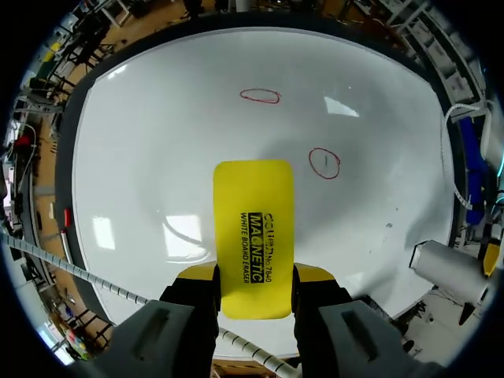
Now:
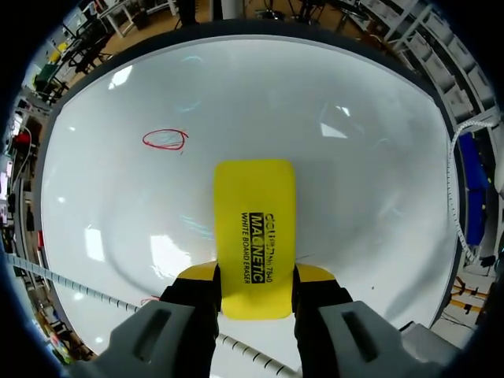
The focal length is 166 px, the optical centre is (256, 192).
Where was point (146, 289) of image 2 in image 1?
hidden
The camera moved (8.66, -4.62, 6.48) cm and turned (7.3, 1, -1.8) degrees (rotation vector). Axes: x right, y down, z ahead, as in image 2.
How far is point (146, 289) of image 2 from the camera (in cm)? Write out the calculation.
Same point in image 1: hidden, so can't triangulate
Estimated depth ≈ 11.2 cm
